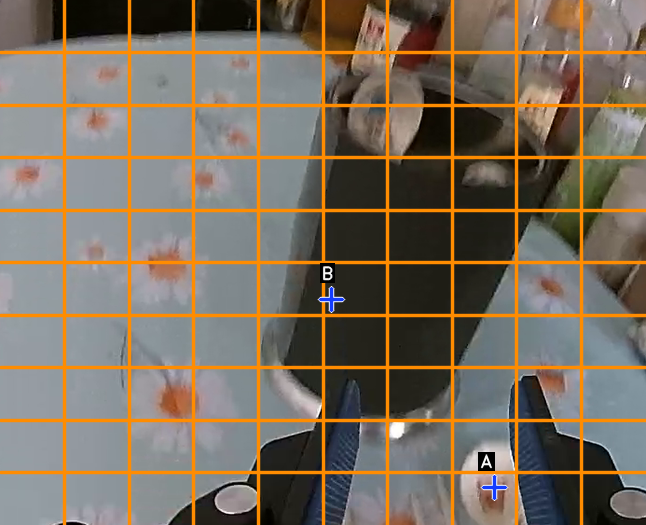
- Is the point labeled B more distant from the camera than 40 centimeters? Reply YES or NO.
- NO
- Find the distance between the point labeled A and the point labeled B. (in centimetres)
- 13.8 centimeters
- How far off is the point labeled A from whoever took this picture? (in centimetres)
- 28.4 centimeters
